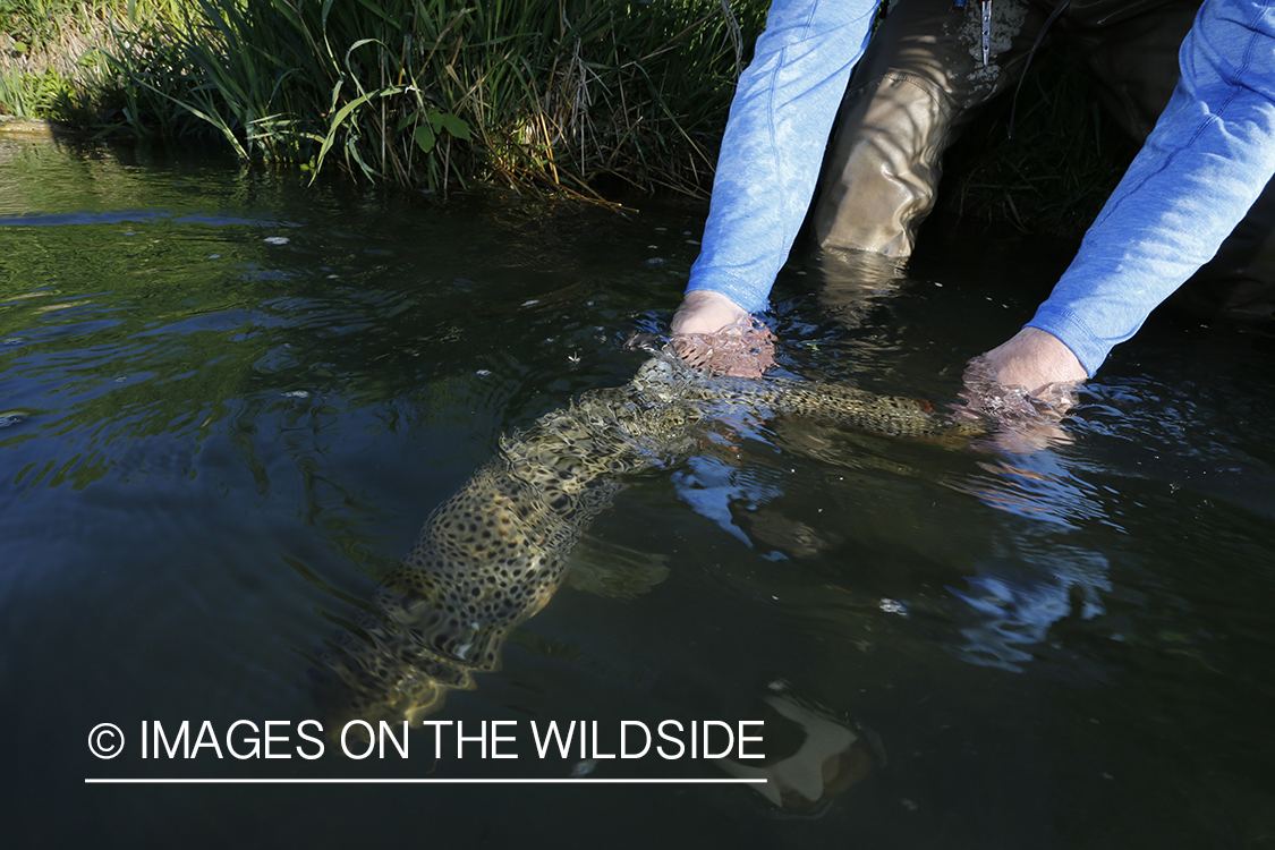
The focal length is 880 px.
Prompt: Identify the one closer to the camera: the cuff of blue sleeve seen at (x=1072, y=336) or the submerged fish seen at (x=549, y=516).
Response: the submerged fish

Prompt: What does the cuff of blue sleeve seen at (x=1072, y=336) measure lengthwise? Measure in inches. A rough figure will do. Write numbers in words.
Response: three inches

